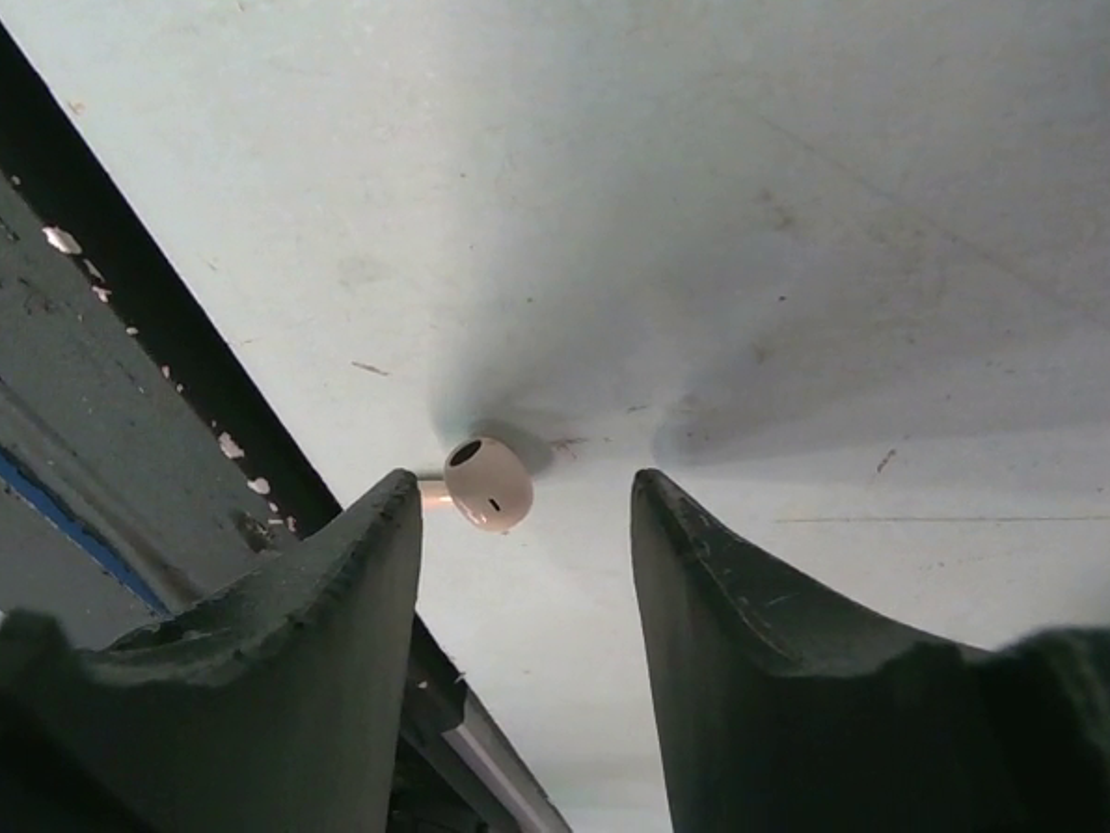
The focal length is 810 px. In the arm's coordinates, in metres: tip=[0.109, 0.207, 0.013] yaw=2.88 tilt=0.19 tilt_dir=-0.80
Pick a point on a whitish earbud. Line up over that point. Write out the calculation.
Whitish earbud: at (483, 487)
Where the gripper would land: (530, 443)
Gap right in the picture ≈ -0.008 m
Gap up in the picture ≈ -0.005 m
Picture right, in the arm's axes = (cos(yaw), sin(yaw)) = (cos(2.88), sin(2.88)) = (-0.966, 0.259)
Picture up, in the arm's axes = (-sin(yaw), cos(yaw)) = (-0.259, -0.966)
Move = gap right * picture right + gap up * picture up = -0.008 * (-0.966, 0.259) + (-0.005) * (-0.259, -0.966) = (0.009, 0.003) m
Goal = tip + move = (0.109, 0.207) + (0.009, 0.003) = (0.118, 0.210) m
Length of the move = sqrt(0.009^2 + 0.003^2) = 0.009 m
Lined up before the move (within 0.02 m)? 0.009 < 0.02, so yes
